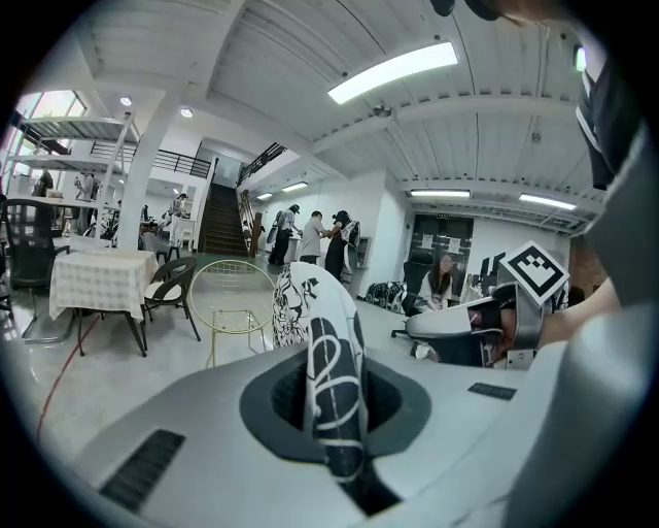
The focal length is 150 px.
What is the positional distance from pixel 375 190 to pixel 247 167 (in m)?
5.796

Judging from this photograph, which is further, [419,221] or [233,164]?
[233,164]

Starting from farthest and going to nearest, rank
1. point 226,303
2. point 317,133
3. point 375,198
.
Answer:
1. point 375,198
2. point 317,133
3. point 226,303

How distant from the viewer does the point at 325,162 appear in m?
2.772

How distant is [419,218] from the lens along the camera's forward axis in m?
4.632

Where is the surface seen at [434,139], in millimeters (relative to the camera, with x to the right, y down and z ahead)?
(1562, -1796, 1665)

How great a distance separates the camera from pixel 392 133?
6.017ft

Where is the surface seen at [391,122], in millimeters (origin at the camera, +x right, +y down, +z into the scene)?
(817, -1785, 1503)

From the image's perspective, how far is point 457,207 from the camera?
3499mm

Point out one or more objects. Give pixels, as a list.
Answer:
- cushion (313, 320)

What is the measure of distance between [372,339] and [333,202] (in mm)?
3125

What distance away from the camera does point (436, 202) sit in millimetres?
3617

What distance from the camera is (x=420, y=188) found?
294.6cm

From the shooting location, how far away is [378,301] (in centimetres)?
288.1

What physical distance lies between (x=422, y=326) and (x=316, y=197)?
436.7 centimetres

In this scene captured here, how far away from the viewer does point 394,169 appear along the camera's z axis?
111.16 inches

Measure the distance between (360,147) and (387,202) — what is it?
1.229m

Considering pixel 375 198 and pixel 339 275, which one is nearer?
pixel 339 275
